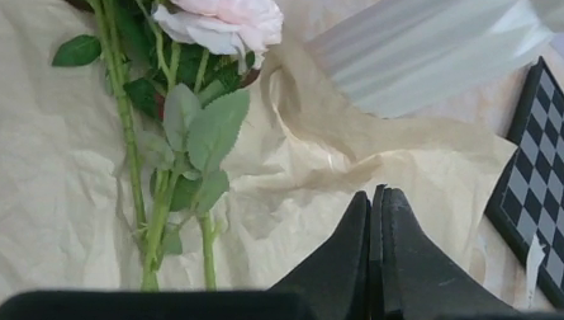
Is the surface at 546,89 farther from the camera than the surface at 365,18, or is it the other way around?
The surface at 546,89.
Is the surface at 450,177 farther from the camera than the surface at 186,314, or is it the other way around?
The surface at 450,177.
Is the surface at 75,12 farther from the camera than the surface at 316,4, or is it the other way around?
The surface at 316,4.
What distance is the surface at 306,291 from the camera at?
~8.2 centimeters.
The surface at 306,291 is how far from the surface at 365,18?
~31.3 centimeters.
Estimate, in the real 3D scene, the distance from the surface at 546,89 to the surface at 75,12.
~63.0 centimeters.
